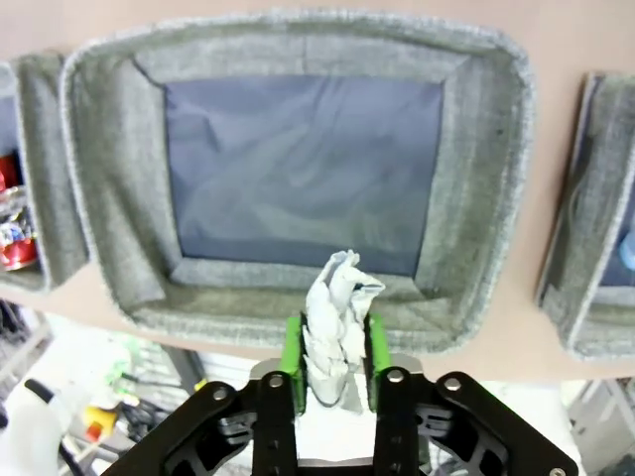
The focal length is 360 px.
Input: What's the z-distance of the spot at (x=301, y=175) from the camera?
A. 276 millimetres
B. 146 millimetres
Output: A
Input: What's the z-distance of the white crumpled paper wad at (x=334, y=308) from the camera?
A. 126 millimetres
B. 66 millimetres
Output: A
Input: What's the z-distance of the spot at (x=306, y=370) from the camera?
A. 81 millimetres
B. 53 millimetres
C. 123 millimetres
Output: C
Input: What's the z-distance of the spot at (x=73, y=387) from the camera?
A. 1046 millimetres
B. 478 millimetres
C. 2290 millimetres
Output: B
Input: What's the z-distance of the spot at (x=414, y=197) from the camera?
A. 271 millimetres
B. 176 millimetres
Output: A
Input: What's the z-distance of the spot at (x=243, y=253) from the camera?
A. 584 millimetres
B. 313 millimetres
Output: B
